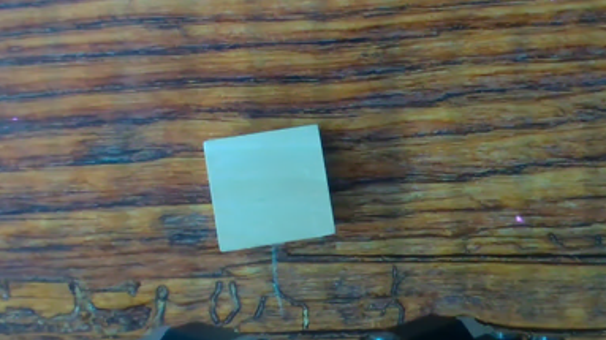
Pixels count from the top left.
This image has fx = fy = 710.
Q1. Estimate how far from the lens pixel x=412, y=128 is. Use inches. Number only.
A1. 16.5

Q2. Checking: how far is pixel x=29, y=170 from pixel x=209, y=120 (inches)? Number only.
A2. 4.3

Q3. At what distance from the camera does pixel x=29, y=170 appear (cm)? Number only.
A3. 42.7

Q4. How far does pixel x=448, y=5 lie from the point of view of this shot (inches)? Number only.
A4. 16.4

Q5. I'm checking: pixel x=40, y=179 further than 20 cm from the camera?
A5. yes

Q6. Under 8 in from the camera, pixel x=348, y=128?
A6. no

